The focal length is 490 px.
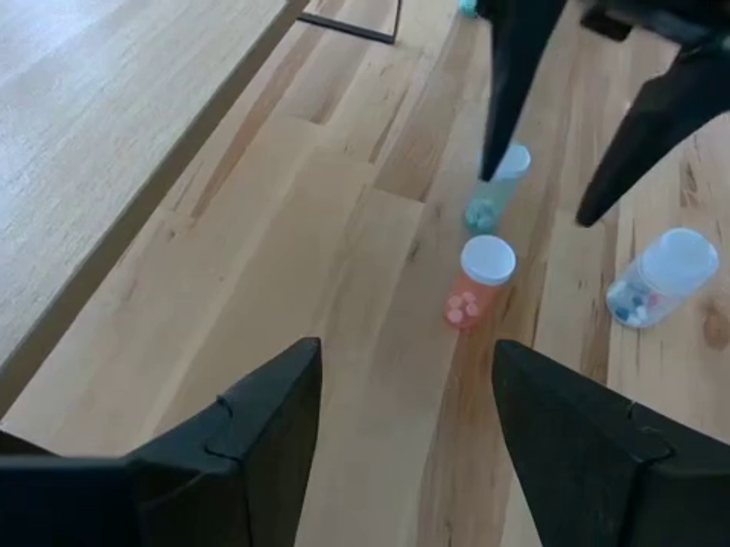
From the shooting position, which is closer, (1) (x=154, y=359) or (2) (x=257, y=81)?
(1) (x=154, y=359)

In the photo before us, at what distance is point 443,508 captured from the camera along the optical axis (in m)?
0.238

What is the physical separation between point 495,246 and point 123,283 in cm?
21.2

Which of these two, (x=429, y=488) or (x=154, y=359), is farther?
(x=154, y=359)

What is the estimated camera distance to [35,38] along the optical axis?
0.173 metres

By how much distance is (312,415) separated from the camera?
9.3cm

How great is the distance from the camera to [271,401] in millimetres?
73

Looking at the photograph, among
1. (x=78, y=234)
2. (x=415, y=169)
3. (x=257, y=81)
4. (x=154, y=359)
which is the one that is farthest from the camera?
(x=257, y=81)

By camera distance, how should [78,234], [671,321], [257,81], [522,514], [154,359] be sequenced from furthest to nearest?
[257,81] > [671,321] > [154,359] > [522,514] > [78,234]

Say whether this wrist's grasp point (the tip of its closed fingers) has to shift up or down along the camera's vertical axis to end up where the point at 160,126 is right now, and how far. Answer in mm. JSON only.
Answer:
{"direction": "up", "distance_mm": 66}

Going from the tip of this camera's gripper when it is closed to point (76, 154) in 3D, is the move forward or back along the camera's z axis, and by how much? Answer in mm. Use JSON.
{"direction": "forward", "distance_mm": 38}

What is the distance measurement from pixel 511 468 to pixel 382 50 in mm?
347

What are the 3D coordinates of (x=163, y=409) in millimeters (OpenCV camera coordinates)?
(-104, 70, 253)

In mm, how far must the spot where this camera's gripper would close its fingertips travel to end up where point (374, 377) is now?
165

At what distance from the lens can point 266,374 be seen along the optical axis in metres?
0.085

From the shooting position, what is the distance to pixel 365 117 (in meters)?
0.380

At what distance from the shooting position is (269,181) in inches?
13.36

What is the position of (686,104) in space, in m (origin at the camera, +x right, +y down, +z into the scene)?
(0.117, -0.062, 0.177)

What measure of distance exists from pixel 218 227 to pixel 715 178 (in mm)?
369

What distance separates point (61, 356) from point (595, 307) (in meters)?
0.310

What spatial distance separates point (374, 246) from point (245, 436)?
0.843 feet

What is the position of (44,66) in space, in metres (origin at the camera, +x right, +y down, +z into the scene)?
(-0.108, -0.070, 0.167)

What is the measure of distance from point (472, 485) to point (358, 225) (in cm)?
17.0

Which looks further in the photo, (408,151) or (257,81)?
(257,81)

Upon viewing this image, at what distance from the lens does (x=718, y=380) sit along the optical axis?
11.13 inches

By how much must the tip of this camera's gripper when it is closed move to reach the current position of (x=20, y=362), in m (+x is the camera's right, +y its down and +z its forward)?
(-0.094, 0.001, 0.009)

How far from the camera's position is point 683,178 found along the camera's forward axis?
1.211 feet
